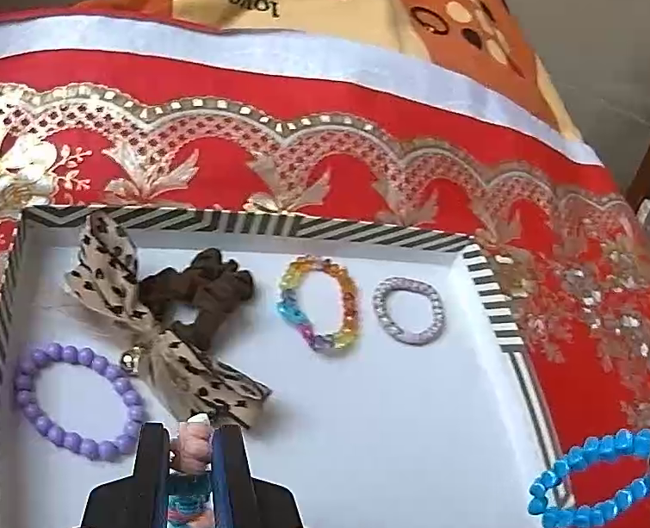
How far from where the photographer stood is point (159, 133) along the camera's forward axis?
384 millimetres

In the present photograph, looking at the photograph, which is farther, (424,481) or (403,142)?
(403,142)

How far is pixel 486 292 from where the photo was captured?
39.2 centimetres

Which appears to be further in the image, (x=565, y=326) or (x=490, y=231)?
(x=490, y=231)

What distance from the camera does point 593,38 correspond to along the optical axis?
851 millimetres

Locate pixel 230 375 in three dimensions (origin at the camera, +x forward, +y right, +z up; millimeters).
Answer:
(268, -48, -58)

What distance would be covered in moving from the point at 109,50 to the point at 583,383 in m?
0.486

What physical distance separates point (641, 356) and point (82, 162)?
1.816 feet

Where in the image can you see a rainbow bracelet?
(318, 305)

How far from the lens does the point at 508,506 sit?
0.313 m

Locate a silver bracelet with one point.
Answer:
(409, 311)

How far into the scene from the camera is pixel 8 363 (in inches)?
9.24

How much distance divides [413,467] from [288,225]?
0.175 m

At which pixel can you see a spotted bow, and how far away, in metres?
[168, 348], 0.273 metres

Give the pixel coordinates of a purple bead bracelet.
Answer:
(77, 400)

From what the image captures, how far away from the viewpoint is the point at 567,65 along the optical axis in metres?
0.897

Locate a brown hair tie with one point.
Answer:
(207, 292)

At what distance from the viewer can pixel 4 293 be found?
242 mm

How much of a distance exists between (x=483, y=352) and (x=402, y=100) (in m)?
0.244

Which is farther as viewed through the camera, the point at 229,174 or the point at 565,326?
the point at 565,326

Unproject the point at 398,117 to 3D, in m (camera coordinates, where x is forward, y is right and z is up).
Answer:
(0.478, 0.072, 0.134)

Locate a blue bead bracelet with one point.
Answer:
(591, 481)

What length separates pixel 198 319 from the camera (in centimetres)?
29.4
